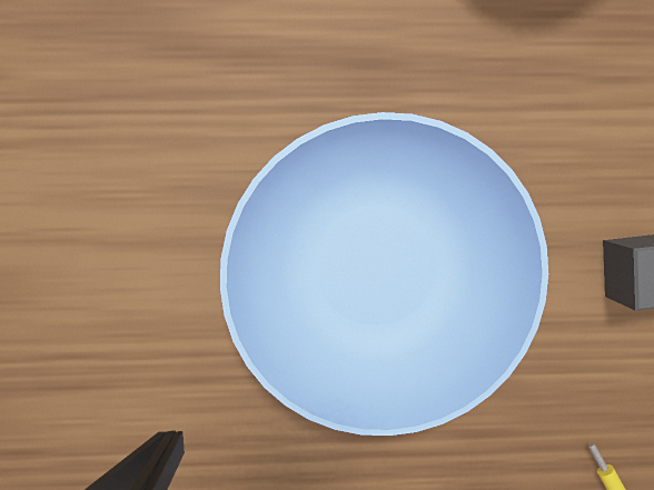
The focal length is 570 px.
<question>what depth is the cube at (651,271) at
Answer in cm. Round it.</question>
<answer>28 centimeters or so.</answer>
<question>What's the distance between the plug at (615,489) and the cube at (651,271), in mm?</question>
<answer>Straight line: 131 millimeters.</answer>
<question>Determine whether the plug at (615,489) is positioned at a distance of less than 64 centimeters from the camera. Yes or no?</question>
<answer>yes</answer>
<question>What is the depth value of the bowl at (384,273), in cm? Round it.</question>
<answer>30 centimeters.</answer>
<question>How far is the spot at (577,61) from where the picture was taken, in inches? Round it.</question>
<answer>The depth is 12 inches.</answer>
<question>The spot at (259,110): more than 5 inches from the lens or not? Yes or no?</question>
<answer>yes</answer>
